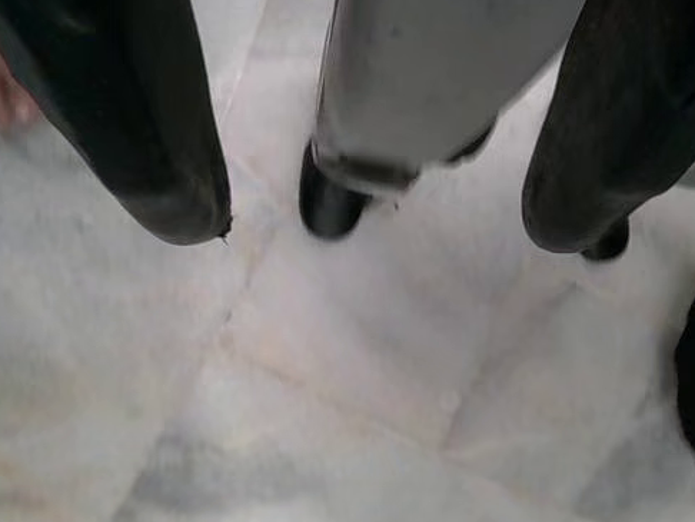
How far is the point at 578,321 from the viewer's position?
638 millimetres

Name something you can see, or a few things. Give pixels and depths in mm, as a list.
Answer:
- marble floor [342, 429]: 613 mm

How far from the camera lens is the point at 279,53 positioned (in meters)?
0.61

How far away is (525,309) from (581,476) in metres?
0.21

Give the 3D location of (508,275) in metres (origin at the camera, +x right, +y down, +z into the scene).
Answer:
(0.177, 0.016, 0.627)

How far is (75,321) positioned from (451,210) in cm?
40.9

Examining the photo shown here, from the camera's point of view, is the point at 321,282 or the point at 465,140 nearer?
the point at 465,140

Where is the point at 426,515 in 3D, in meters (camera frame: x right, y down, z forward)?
(0.087, 0.281, 0.619)

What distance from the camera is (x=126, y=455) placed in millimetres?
595

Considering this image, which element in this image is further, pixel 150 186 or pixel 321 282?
pixel 321 282

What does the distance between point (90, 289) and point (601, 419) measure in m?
0.58

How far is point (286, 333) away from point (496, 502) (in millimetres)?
303

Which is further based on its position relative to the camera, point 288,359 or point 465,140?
point 288,359

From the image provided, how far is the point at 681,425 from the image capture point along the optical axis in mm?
649

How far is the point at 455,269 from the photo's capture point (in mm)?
622

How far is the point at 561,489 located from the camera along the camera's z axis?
0.64m

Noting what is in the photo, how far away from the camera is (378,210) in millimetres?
616

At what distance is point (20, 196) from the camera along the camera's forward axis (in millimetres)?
593
